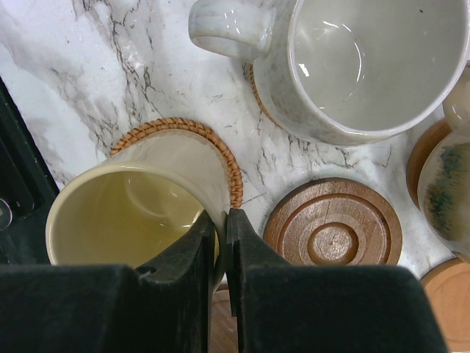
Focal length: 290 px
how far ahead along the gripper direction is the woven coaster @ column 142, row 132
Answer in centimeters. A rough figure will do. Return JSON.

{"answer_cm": 8}

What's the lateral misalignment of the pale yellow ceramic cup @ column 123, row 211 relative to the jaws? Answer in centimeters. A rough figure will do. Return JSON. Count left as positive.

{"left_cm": 6}

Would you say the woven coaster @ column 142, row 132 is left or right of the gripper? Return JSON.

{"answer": "left"}

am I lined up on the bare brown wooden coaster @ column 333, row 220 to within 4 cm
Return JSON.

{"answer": false}

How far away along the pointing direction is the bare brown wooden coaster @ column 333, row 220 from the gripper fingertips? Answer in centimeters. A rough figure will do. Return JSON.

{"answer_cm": 4}

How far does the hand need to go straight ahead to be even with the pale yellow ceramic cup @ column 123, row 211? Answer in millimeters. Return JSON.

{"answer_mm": 18}

